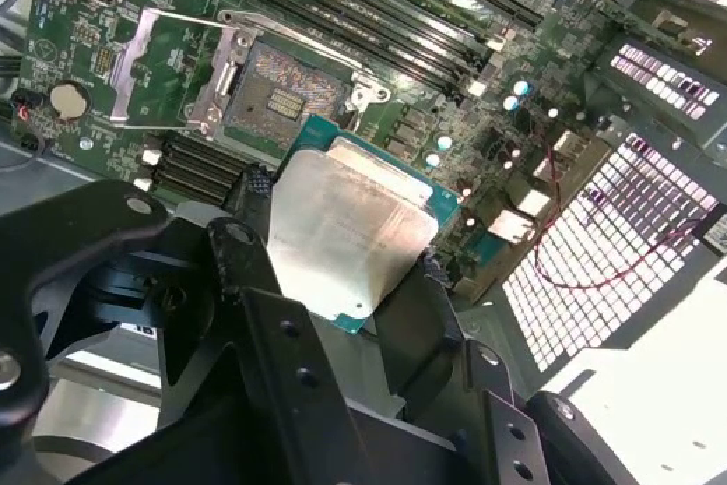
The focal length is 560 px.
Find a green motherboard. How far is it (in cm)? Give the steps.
Position in the image: (183, 55)
Endpoints: (37, 106), (582, 106)
Size in pixels = 582 - 37 = 545 px
True size ≈ 31.3 cm
Distance from the camera = focal length · true size / size in pixels = 560 · 31.3 / 545 = 32.2 cm
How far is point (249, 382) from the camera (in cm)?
7.9
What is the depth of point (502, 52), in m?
0.30
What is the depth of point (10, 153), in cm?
32.5
